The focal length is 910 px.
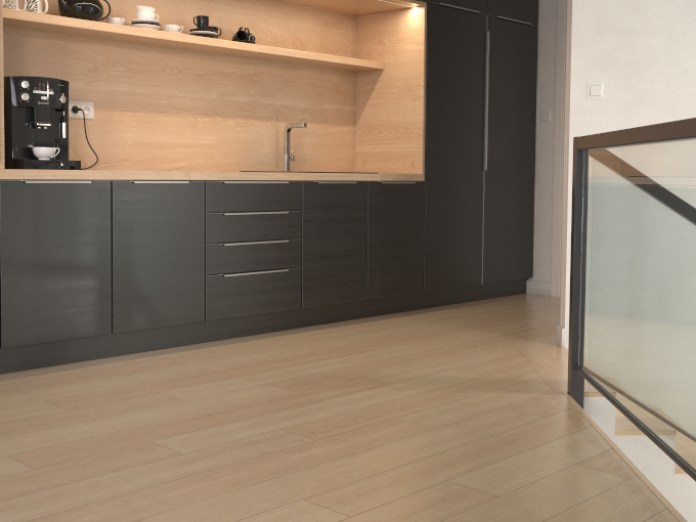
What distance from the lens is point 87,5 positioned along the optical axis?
4.33 meters

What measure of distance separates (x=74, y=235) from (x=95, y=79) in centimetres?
104

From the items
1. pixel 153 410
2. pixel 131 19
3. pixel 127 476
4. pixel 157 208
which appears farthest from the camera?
pixel 131 19

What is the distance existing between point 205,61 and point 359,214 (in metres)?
1.22

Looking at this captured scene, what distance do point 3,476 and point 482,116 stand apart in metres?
4.10

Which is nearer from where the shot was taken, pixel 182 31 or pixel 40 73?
pixel 40 73

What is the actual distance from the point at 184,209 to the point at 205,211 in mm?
122

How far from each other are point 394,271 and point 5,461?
3028 millimetres

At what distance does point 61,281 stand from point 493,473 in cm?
221

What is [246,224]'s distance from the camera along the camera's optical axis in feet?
15.2

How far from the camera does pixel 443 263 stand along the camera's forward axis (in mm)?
5757

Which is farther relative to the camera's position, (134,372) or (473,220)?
(473,220)

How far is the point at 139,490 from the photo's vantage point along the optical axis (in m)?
2.49

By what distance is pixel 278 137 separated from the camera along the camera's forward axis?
551cm

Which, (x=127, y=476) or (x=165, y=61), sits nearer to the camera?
(x=127, y=476)

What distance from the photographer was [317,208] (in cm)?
497

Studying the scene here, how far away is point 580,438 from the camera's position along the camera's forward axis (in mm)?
2935

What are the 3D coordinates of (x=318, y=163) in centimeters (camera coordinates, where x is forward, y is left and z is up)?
(575, 18, 62)

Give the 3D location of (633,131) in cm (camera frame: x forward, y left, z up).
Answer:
(268, -86, 39)

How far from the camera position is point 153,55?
16.0ft

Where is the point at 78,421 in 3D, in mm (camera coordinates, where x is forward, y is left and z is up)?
(3168, 911, -541)

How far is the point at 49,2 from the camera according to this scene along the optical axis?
4455 millimetres

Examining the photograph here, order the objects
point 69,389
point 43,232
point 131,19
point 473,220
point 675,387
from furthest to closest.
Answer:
point 473,220 → point 131,19 → point 43,232 → point 69,389 → point 675,387
